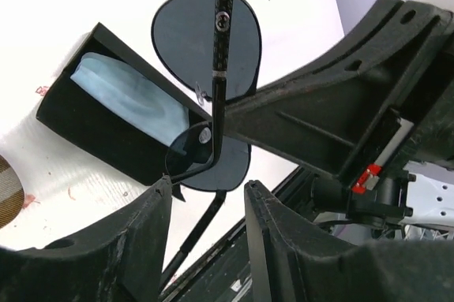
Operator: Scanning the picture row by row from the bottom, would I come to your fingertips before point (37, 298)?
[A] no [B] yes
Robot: A
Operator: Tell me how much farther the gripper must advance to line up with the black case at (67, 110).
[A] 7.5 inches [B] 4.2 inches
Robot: B
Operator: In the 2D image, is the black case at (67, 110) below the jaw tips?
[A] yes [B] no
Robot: B
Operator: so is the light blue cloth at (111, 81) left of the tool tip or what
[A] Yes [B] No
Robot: A
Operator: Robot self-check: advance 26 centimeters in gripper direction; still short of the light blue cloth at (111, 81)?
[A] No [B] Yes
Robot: A
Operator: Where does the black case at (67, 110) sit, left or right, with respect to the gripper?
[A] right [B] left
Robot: B
